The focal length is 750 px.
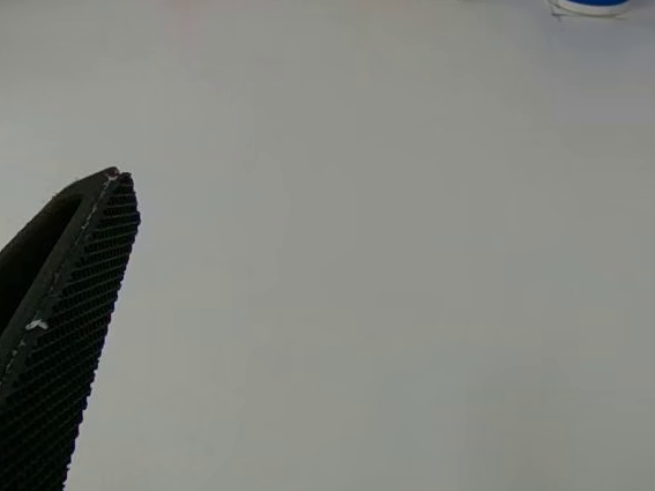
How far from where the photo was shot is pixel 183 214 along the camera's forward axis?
0.336 meters

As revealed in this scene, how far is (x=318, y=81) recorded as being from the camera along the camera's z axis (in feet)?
1.407

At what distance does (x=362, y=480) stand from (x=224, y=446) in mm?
46

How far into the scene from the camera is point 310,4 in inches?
20.08

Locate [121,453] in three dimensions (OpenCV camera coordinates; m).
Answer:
(-0.065, 0.066, 0.244)

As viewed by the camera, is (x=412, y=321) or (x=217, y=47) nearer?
(x=412, y=321)

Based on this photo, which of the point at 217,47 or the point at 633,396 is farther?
the point at 217,47

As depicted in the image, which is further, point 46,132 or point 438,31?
point 438,31

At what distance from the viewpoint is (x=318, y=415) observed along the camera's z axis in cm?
25.5

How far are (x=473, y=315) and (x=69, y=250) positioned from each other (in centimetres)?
21.2

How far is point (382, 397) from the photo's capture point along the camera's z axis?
261mm

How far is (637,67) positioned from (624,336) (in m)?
0.232

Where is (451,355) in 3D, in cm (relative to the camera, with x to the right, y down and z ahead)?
(4.6, 4.0, 27.5)

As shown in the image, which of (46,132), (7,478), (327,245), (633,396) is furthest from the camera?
(46,132)

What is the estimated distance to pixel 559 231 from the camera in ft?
1.082

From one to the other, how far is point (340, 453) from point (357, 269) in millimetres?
88

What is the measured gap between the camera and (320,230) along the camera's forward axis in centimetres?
32.8

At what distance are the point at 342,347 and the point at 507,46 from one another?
272 mm

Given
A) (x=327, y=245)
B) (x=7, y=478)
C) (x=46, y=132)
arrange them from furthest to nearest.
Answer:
(x=46, y=132) → (x=327, y=245) → (x=7, y=478)

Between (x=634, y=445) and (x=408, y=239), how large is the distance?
0.407 feet

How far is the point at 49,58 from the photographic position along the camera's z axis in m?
0.446

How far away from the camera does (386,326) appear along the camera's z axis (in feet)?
0.940

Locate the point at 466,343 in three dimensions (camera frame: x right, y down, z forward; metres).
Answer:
(0.052, 0.036, 0.279)
